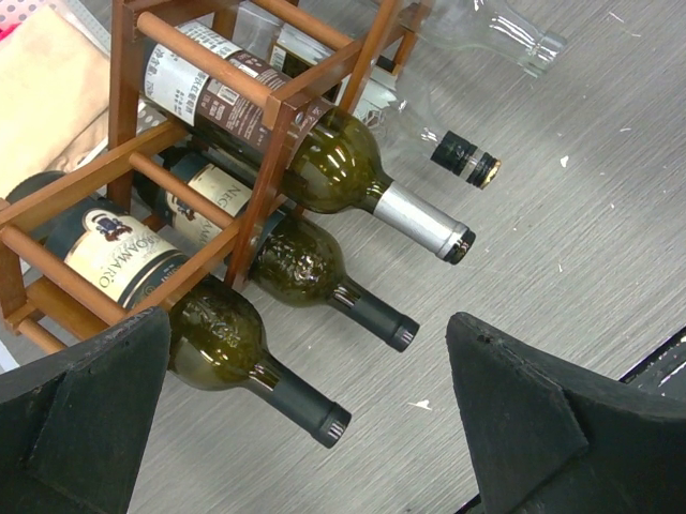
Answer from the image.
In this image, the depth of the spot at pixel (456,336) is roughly 14.0 cm.
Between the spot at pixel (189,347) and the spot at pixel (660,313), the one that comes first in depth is the spot at pixel (189,347).
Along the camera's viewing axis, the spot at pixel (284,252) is 37.8 cm out.
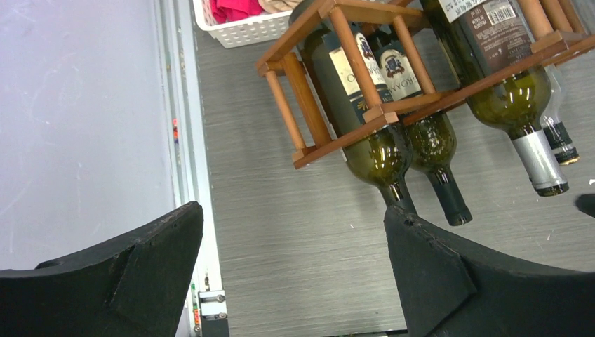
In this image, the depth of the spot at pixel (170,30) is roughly 54.9 cm.
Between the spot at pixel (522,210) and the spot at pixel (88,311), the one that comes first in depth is the spot at pixel (88,311).
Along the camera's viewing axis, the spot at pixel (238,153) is 50.5 cm out.
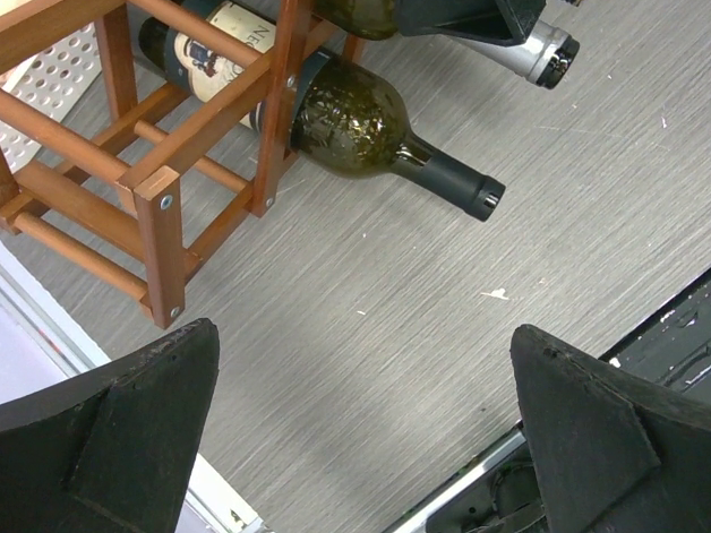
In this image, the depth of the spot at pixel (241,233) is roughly 45.4 cm.
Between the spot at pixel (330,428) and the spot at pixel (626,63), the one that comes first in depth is the spot at pixel (626,63).
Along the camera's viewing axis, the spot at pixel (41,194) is 30.3 cm out.
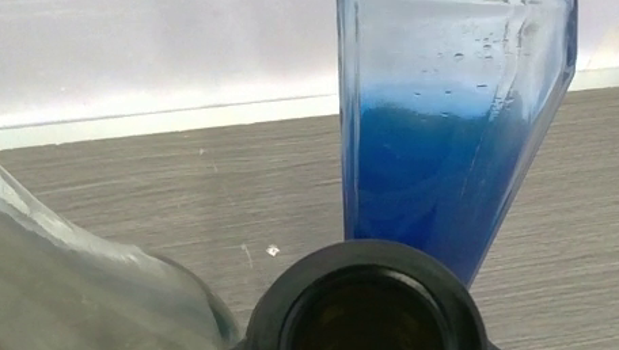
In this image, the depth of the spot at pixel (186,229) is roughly 40.8 cm.
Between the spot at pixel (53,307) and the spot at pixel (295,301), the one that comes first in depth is the spot at pixel (295,301).
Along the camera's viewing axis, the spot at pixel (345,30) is 14.2 cm out.
